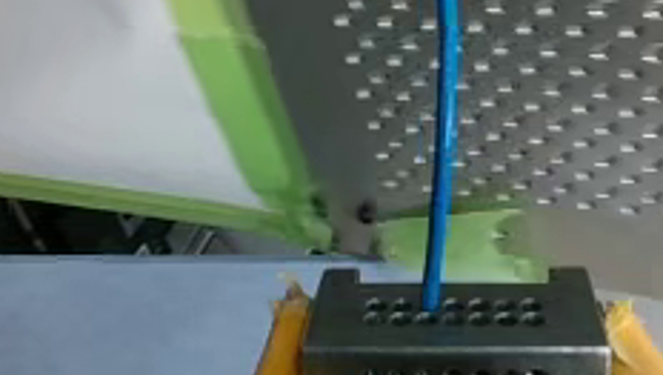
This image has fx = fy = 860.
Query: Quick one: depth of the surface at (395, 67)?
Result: 37.5 cm.
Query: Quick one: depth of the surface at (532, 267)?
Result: 44.2 cm.
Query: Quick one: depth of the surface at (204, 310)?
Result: 55.1 cm.
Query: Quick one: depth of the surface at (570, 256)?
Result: 42.4 cm.
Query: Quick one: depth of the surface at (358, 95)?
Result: 39.9 cm.
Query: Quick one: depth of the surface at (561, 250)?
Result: 42.3 cm.
